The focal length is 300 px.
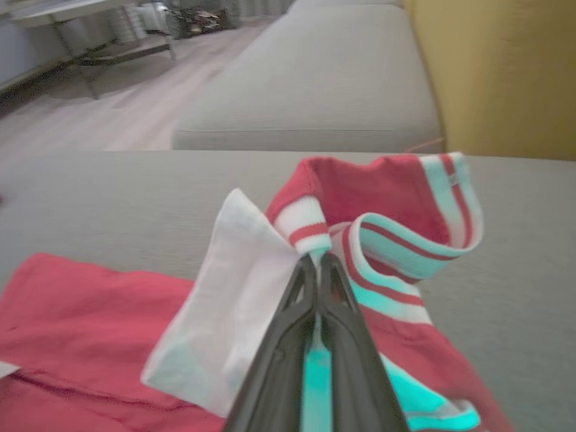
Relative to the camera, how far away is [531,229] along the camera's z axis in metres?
0.26

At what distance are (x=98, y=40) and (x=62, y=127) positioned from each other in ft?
5.89

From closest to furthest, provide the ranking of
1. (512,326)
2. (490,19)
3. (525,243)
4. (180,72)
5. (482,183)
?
(512,326) → (525,243) → (482,183) → (490,19) → (180,72)

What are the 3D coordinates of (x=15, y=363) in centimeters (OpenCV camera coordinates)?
(-21.0, 11.3, 23.1)

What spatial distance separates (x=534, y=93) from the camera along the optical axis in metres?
0.39

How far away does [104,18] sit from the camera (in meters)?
2.92

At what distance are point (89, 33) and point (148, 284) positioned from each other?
3262 millimetres

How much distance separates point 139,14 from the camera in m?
3.10

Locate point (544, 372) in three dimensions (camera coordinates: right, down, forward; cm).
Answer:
(17.0, 10.4, 17.2)

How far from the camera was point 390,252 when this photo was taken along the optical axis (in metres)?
0.12

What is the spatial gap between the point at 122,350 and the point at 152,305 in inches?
1.45

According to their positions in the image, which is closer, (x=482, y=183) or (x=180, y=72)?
(x=482, y=183)

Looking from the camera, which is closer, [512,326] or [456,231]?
[456,231]

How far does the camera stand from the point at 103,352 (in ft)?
0.73

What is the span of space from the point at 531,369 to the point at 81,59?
3222mm

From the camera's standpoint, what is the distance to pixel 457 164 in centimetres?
12.0

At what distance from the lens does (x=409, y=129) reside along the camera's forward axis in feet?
1.77

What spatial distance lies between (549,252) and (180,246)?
343 mm

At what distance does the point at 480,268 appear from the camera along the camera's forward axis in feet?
0.77

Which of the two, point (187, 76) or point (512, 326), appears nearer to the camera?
point (512, 326)

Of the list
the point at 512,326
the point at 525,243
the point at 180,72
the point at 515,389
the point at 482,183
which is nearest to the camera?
the point at 515,389

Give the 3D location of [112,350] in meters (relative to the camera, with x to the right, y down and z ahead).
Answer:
(-0.128, 0.098, 0.221)
